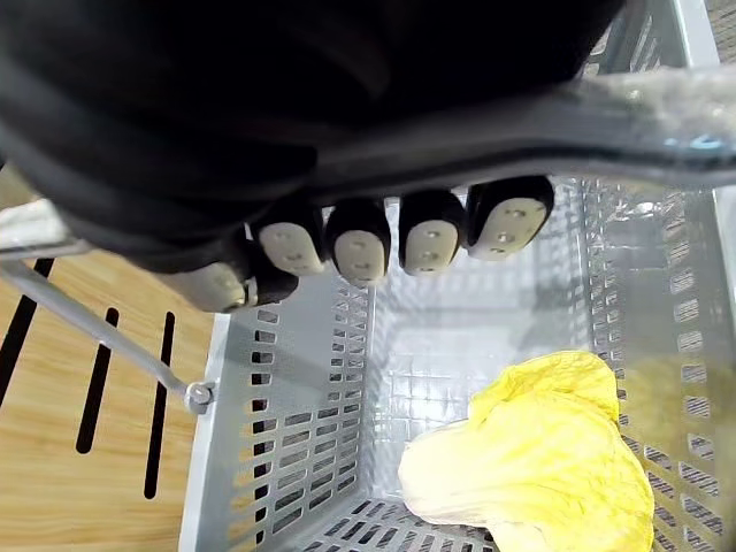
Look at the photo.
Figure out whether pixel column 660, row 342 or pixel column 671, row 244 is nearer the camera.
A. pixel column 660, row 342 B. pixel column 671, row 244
B.
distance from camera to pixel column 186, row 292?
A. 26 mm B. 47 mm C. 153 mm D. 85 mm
D.
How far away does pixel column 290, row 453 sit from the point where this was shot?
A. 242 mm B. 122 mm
A.
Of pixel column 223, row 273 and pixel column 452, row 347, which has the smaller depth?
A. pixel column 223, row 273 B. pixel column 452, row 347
A.
